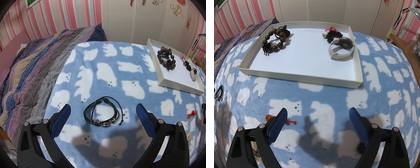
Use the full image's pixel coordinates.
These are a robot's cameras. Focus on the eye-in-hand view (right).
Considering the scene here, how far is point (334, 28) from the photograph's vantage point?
272mm

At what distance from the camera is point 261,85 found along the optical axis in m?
0.19

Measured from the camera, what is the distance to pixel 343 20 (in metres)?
0.79

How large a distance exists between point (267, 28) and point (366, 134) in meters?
0.43

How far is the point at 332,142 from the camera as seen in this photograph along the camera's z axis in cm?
13.9

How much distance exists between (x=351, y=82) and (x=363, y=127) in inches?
4.23

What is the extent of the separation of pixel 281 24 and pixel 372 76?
392 mm

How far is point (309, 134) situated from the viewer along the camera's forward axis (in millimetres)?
147

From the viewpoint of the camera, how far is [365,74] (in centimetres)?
20.7

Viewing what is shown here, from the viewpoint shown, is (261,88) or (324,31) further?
(324,31)

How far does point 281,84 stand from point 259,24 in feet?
4.74

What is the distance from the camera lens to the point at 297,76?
0.17 metres

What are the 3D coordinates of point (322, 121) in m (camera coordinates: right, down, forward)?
(0.010, 0.075, 0.159)

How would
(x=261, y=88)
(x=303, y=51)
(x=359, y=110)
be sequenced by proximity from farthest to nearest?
(x=303, y=51) > (x=261, y=88) > (x=359, y=110)

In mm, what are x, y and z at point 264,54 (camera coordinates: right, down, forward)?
(-169, -94, 228)

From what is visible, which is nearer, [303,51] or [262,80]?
[262,80]

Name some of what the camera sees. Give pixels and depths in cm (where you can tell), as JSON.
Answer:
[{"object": "shallow white tray", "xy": [295, 77], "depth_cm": 17.8}, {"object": "small orange bead charm", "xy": [268, 117]}, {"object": "dark wooden bead bracelet", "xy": [276, 40]}, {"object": "watch", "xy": [342, 48], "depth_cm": 24.5}]

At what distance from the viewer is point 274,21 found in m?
0.74
